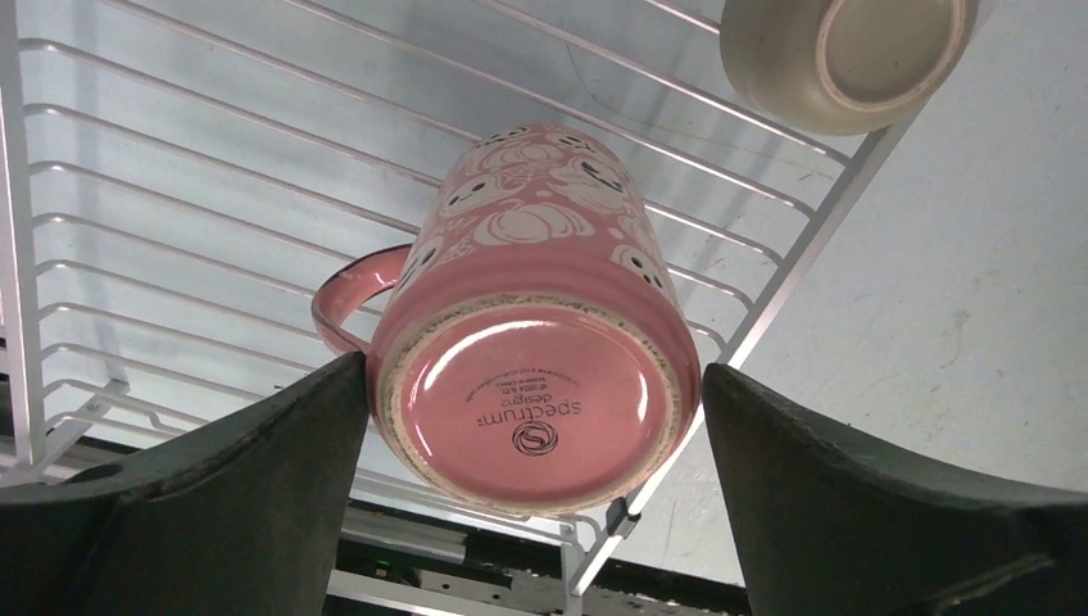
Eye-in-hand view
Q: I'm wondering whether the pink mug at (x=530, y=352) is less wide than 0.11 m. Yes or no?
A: Yes
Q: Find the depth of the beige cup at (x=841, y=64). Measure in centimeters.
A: Depth: 15.6 cm.
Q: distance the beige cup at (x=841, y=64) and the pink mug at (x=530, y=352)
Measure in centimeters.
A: Around 12.2 cm, point to point.
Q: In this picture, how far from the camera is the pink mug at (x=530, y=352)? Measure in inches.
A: It's roughly 5.0 in from the lens.
